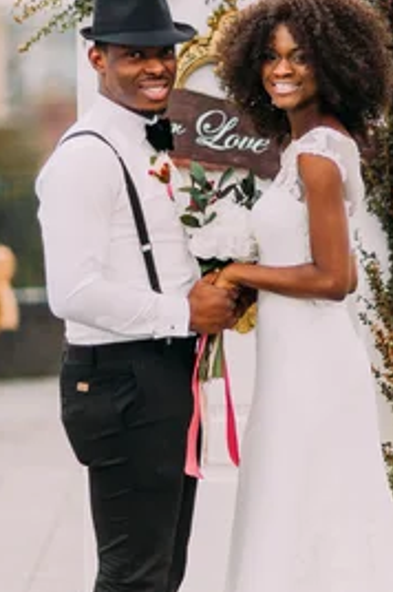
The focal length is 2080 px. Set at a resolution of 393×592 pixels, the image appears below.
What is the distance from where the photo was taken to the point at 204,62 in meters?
5.38

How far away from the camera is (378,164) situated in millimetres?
5172

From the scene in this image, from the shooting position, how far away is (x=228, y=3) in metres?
5.32

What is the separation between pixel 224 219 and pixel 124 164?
0.25 m

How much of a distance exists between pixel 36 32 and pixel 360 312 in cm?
110

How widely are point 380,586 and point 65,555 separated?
3.93m

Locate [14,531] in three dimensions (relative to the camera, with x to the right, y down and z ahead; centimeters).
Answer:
(-79, 102, 909)

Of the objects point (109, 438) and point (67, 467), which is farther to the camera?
point (67, 467)

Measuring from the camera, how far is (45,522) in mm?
9305

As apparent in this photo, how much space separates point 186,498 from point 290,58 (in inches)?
40.8

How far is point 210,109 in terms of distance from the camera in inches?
211

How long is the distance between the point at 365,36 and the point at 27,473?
6252 mm

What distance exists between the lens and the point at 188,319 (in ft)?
14.9

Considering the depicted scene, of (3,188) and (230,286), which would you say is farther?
(3,188)

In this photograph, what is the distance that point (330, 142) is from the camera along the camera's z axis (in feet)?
15.2

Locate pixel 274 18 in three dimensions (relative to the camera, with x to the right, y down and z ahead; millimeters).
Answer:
(178, -629, 4705)

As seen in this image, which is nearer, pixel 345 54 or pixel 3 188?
pixel 345 54

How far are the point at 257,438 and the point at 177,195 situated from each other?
0.62 metres

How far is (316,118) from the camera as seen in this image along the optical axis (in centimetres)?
473

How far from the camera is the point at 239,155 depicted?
17.5ft

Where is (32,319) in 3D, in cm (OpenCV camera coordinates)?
(-115, 16, 1460)

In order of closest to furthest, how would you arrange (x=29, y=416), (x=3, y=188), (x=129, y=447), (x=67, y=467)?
(x=129, y=447) < (x=67, y=467) < (x=29, y=416) < (x=3, y=188)

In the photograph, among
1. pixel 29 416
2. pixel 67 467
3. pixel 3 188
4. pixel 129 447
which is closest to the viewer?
pixel 129 447
